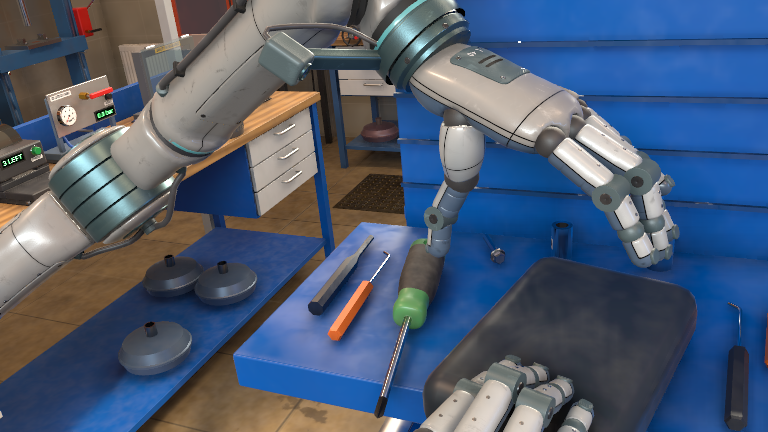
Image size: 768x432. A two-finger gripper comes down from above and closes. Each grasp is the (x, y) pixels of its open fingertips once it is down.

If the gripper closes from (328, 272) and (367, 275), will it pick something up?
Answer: Yes

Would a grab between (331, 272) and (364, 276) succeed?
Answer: Yes

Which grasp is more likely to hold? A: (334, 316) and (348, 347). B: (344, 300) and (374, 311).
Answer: B

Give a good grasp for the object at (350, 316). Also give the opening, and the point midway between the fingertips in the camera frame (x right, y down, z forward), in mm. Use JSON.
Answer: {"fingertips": [[335, 311], [372, 316]], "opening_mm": 32, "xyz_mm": [-24, 78, 544]}

